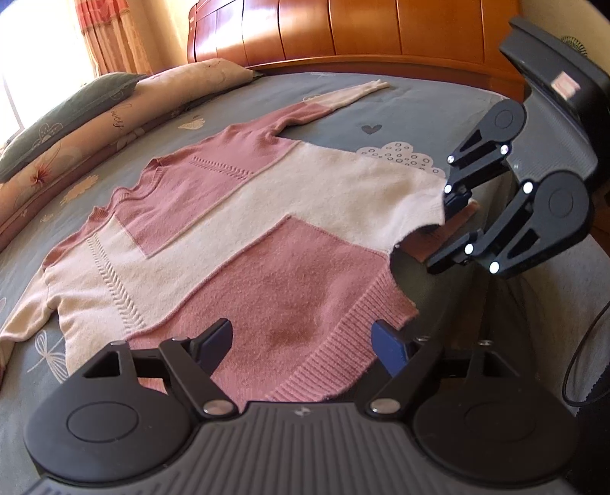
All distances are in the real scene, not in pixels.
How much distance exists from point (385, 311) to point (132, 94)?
3.607 feet

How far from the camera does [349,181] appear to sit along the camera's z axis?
322mm

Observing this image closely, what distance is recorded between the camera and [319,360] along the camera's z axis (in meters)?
0.185

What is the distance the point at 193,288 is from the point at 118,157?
74.4 centimetres

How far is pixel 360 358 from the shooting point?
181mm

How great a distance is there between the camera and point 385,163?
0.330m

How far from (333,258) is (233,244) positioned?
0.341ft

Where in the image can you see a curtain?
[111,34]

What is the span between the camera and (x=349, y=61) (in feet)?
2.570

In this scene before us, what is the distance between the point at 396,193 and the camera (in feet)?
0.963

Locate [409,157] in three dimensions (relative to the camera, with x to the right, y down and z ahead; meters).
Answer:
(0.149, -0.141, 0.359)

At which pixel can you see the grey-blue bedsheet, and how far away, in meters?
(400, 110), 0.481 meters

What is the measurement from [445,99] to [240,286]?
23.28 inches

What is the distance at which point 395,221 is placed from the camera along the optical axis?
26.5cm

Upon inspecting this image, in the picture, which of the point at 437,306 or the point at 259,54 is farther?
the point at 259,54

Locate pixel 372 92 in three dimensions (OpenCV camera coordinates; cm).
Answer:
(16.9, -40.1, 58.9)

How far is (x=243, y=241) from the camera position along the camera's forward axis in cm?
28.2

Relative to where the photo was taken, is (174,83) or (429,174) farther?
(174,83)

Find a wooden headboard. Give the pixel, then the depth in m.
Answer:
(343, 30), 0.721 m

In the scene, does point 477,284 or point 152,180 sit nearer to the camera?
point 477,284
